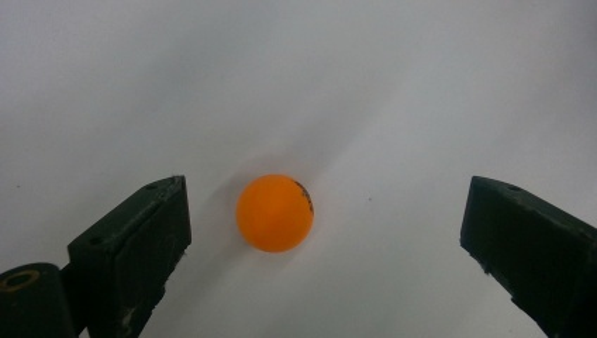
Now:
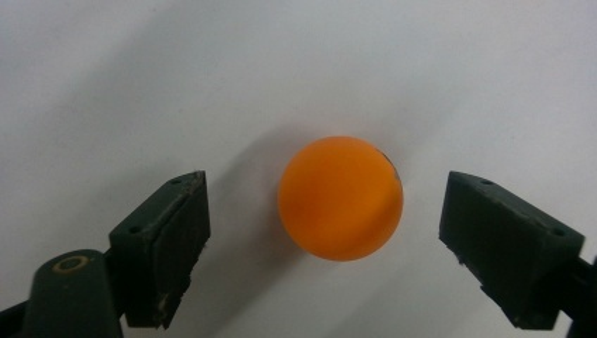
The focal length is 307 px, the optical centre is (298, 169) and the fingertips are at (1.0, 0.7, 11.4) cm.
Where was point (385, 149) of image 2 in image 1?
[300, 179]
